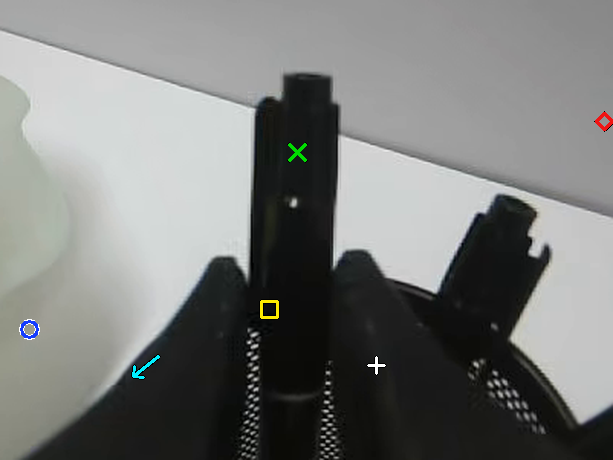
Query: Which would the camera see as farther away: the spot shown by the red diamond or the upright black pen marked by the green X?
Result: spot shown by the red diamond
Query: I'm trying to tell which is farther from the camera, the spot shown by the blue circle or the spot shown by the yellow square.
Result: spot shown by the blue circle
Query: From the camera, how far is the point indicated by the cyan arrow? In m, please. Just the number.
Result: 0.085
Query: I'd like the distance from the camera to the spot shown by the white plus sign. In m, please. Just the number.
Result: 0.088
